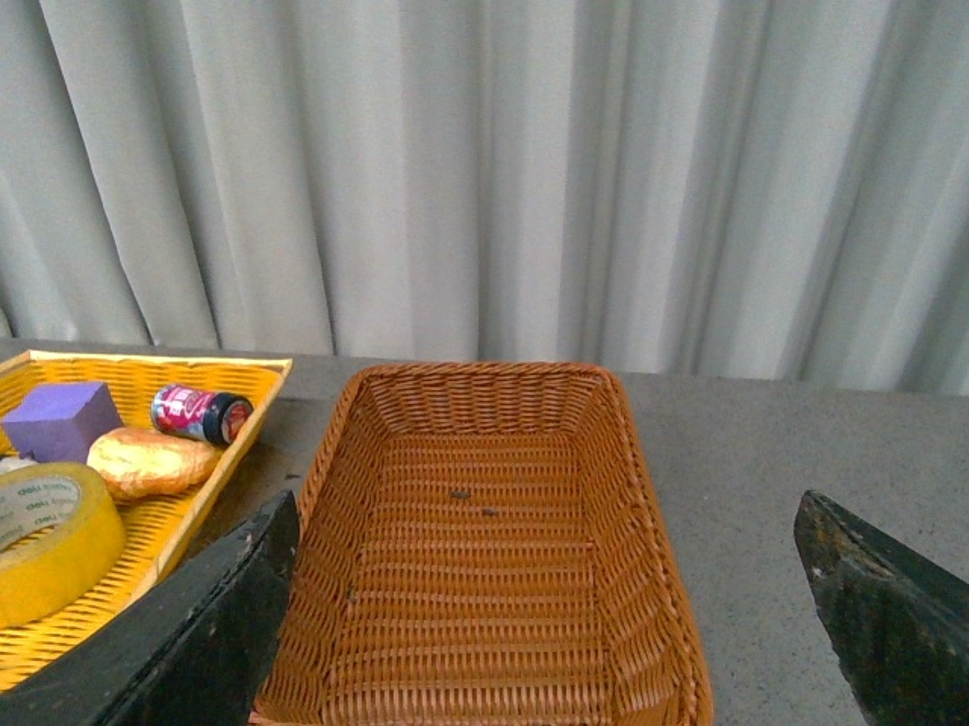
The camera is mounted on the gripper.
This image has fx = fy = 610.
To be level with the brown basket at (326, 499), the gripper must still advance 9.6 inches.
To be level with the tape at (44, 543), the gripper must still advance 8.0 inches.
Compared with the fingertips, the brown basket at (326, 499) sits off to the side by 4.7 inches left.
Measured sideways from the fingers, the position of the tape at (44, 543) is 11.6 inches left.
The TCP, moving up or down in the tool frame to center on the tape at (44, 543), needs to go 8.8 inches down.
